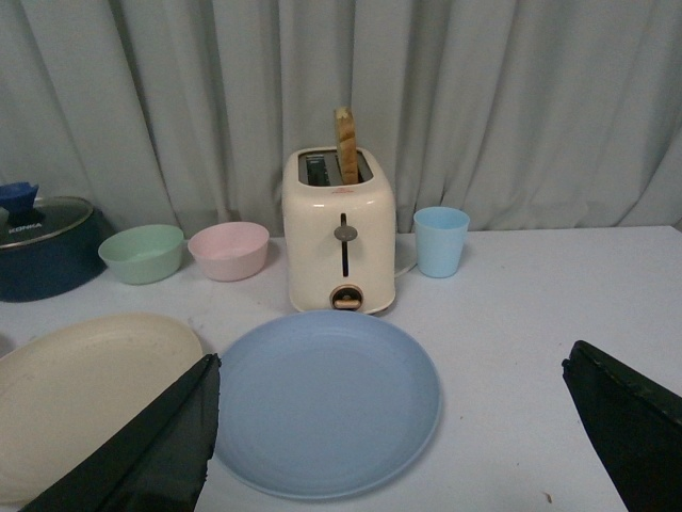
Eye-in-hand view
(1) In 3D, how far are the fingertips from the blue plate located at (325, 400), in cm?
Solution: approximately 33.8 cm
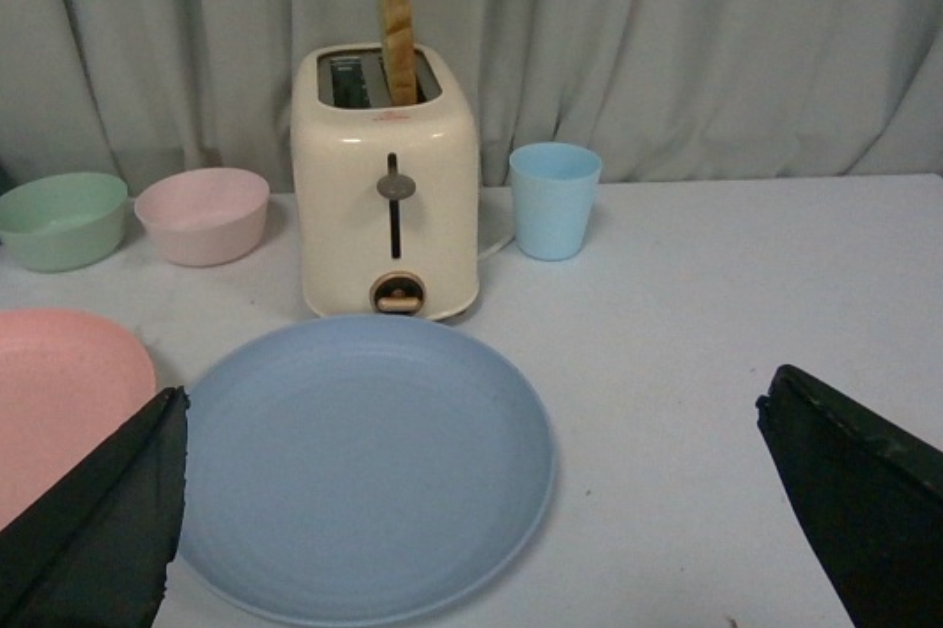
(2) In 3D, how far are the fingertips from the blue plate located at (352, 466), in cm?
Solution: approximately 33.9 cm
